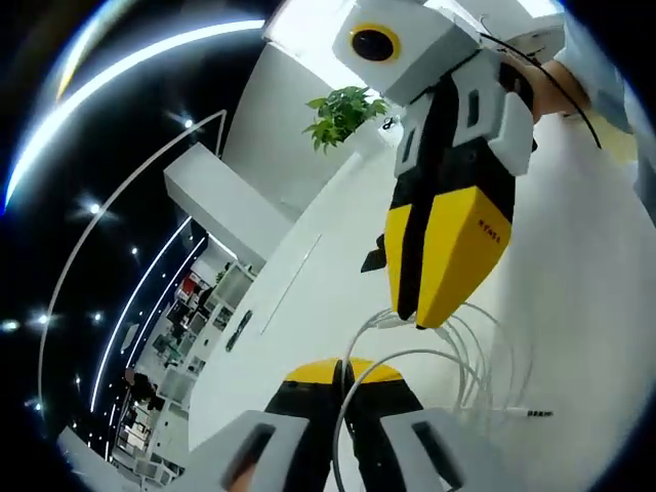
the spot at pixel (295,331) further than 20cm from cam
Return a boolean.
true
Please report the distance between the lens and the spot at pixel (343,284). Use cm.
29.2cm
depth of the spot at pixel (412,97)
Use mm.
104mm
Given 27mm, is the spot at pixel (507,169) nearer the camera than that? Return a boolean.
false
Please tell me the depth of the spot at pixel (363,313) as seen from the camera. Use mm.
214mm
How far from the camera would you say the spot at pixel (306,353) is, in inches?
9.5in
